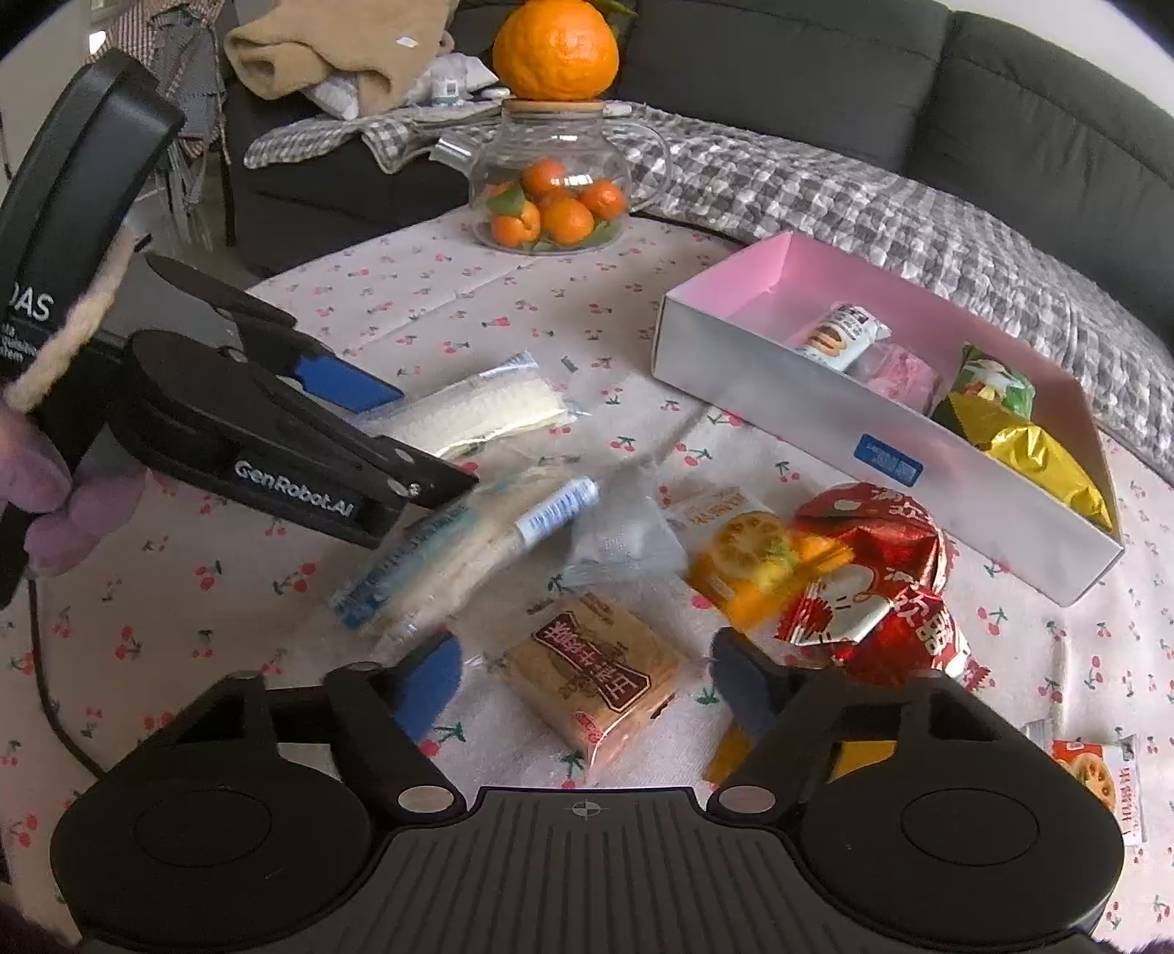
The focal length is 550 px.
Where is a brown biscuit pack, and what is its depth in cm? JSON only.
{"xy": [593, 671], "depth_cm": 13.7}
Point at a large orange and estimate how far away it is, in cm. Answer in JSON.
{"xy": [552, 48], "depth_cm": 28.2}
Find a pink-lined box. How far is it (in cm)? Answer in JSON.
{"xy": [731, 326], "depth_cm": 22.6}
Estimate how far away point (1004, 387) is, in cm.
22.1
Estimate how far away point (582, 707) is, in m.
0.131
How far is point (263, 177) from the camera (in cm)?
78.7
